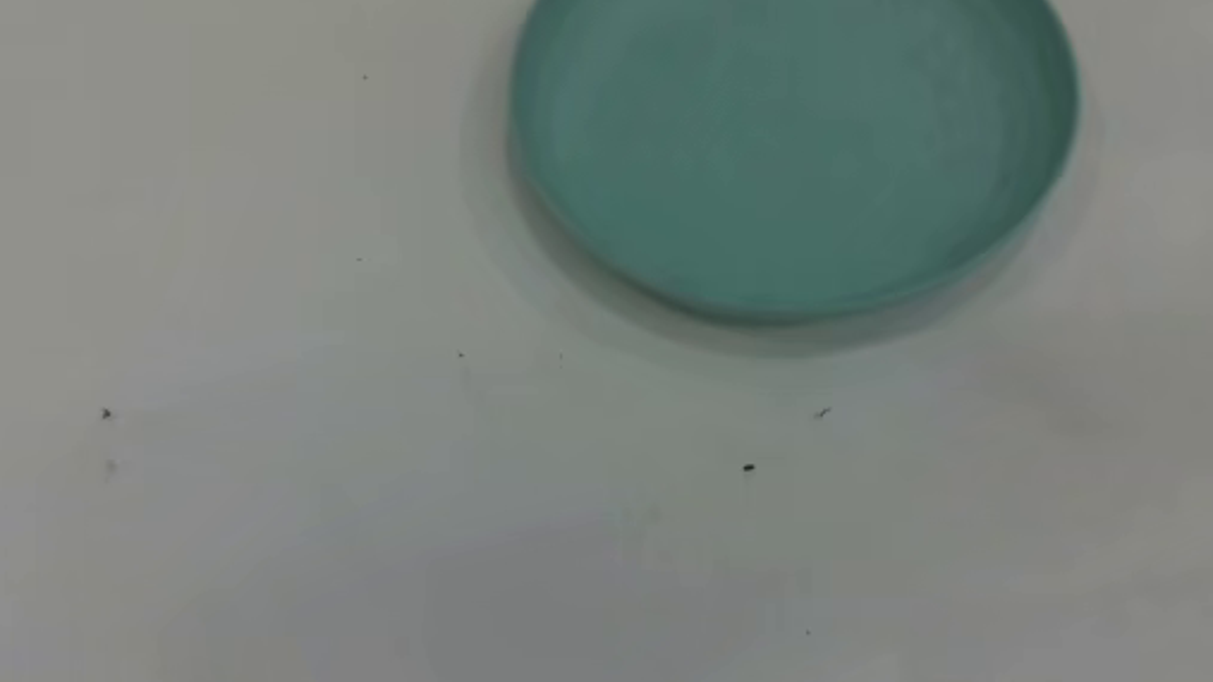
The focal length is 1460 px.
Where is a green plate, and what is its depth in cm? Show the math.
Pixel: (797, 92)
Endpoints: (513, 99), (1077, 99)
Span in the image = 1077 - 513 = 564 px
Actual span: about 19.7 cm
Distance from the camera = focal length * actual span / span in the image = 1460 * 19.7 / 564 = 51.0 cm
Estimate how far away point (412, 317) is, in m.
0.499
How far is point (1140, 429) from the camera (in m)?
0.475
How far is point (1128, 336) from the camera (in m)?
0.490
